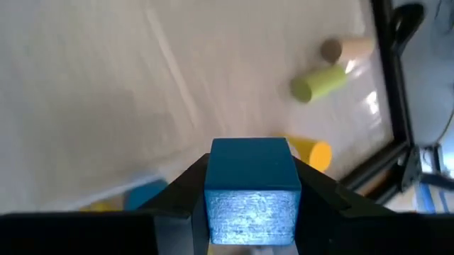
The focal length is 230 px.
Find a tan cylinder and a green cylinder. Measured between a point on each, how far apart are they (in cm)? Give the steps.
Tan cylinder: at (341, 49), depth ≈ 26.8 cm
Green cylinder: at (313, 85), depth ≈ 25.6 cm
Difference in the image plane ≈ 5.8 cm
Depth difference = 26.8 - 25.6 = 1.2 cm
Straight-line distance = sqrt(difference in the image plane^2 + depth difference^2) = sqrt(5.8^2 + 1.2^2) = 5.9 cm
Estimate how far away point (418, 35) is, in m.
0.378
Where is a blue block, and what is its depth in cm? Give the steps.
Position in the image: (252, 185)
Edges: (205, 191), (300, 191)
Size in the image = 300 - 205 = 95 px
Physical size ≈ 3.0 cm
Distance = focal length * physical size / size in the image = 230 * 3.0 / 95 = 7.3 cm
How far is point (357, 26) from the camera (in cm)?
31.4
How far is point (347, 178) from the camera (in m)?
0.323
